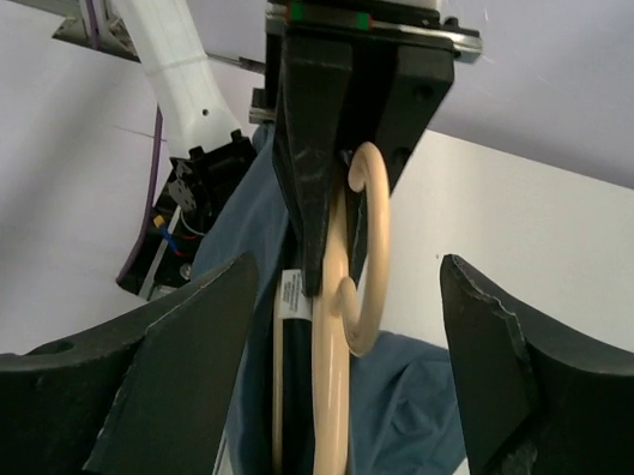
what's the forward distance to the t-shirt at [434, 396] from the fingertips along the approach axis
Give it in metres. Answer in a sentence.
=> The forward offset of the t-shirt at [434, 396] from the gripper's fingertips along the approach axis is 0.086 metres.
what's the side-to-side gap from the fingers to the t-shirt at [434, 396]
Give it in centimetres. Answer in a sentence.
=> The arm's lateral step to align the jaws with the t-shirt at [434, 396] is 7.8 centimetres to the right.
